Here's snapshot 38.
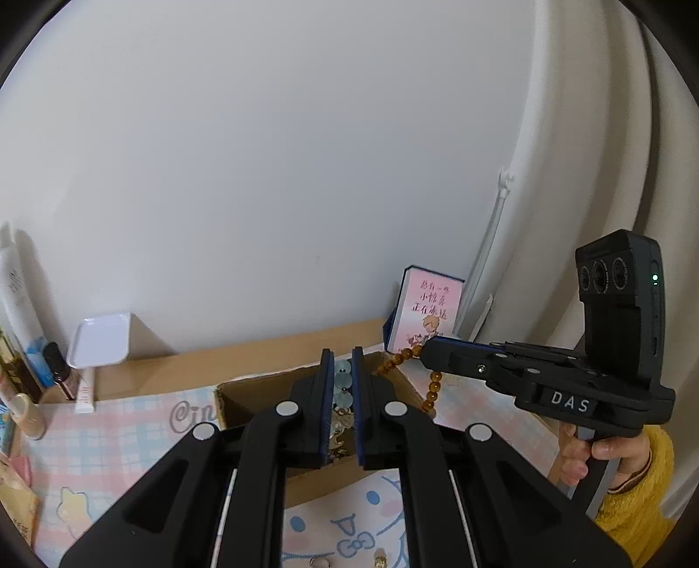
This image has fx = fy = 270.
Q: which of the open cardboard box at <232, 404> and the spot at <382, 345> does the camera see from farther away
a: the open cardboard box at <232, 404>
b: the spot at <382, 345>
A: b
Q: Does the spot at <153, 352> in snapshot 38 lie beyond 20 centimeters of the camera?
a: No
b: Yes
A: b
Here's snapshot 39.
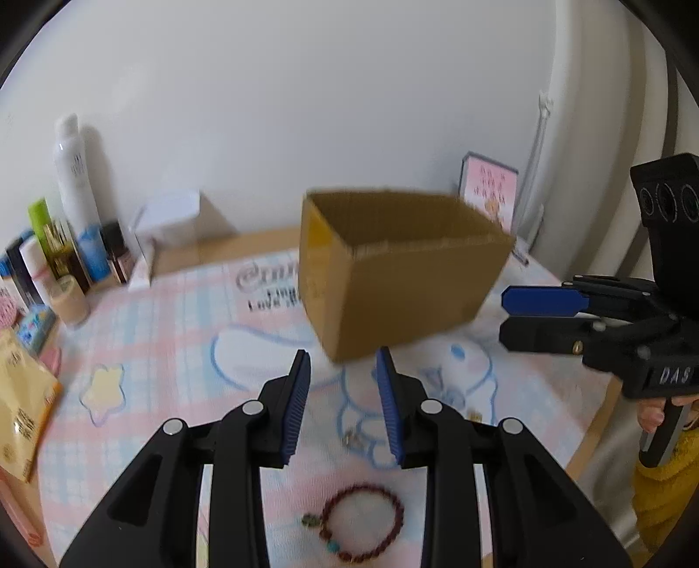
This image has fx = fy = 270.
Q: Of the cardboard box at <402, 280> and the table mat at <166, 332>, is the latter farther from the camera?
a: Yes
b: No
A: a
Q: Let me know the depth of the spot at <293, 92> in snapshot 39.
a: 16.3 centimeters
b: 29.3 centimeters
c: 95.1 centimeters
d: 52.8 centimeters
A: b
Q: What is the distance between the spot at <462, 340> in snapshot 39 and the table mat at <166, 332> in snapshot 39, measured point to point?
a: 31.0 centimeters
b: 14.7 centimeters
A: a
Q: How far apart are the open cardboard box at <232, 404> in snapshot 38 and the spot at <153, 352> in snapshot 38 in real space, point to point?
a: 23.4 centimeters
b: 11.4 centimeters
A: a
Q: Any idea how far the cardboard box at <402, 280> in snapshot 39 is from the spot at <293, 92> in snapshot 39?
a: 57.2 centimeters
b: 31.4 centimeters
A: b
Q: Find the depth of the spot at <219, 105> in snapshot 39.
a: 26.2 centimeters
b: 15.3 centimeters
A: a
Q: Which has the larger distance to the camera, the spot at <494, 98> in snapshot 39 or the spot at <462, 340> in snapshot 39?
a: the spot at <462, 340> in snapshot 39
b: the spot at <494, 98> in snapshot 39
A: b
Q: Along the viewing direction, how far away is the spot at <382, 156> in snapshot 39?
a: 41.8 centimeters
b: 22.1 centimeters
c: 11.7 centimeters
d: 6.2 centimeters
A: a
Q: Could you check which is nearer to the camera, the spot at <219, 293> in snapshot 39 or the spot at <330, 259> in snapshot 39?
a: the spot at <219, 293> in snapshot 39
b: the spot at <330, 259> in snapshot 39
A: b
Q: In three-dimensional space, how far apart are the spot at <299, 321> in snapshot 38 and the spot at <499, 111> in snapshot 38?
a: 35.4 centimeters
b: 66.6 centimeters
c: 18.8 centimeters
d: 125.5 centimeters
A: b
